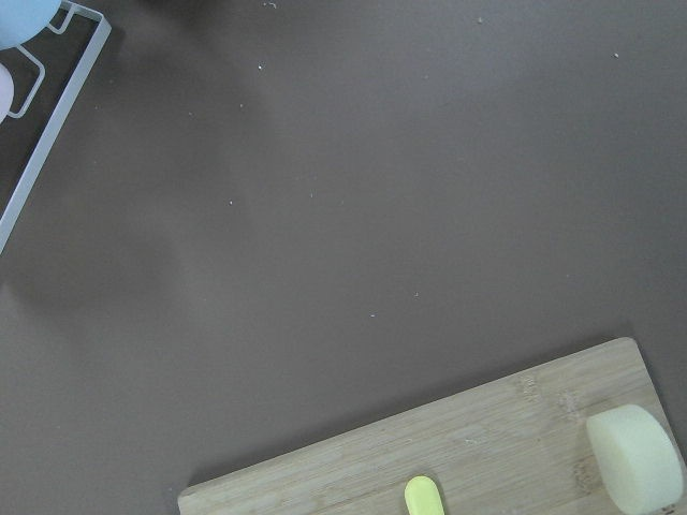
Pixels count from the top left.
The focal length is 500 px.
### Let me check the distance from the point at <94, 351> to the point at <410, 457>. Answer in m. Leave out the unit.
0.230

### What's the camera depth reading for the point at <39, 202> in m? Leave out the unit.
0.368

### What depth does the camera see the point at <135, 185> at in m? Leave out the unit.
0.372

### For the log: distance between the point at <39, 202> and the point at <551, 283> in m? Leave out the unit.
0.384

